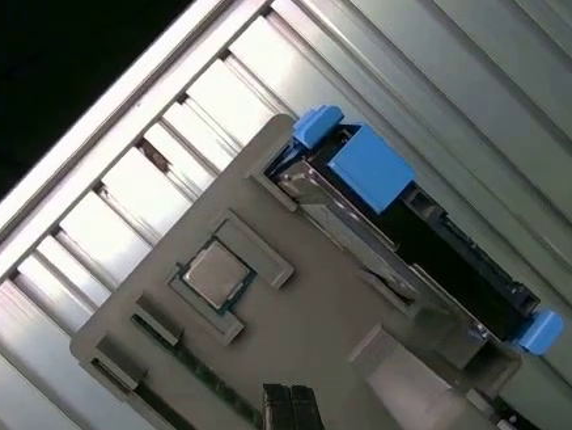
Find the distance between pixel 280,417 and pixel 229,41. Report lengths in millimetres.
around 265 millimeters

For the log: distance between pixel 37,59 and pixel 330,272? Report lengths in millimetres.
around 992 millimeters

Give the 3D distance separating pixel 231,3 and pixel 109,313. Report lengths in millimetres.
around 218 millimeters

